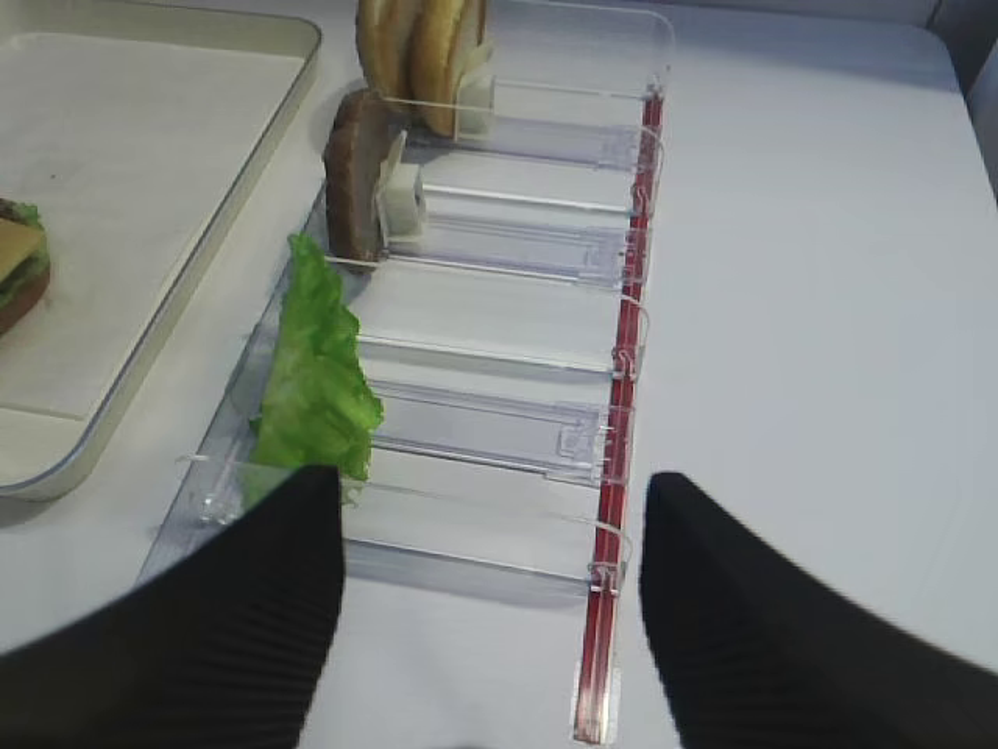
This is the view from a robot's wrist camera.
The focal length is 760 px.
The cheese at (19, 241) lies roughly 0.342 metres from the fingertips.
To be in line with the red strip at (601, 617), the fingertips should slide 0.040 metres right.
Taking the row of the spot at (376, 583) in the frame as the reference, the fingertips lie above it.
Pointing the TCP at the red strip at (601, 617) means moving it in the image down.
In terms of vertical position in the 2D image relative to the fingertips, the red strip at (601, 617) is further down.
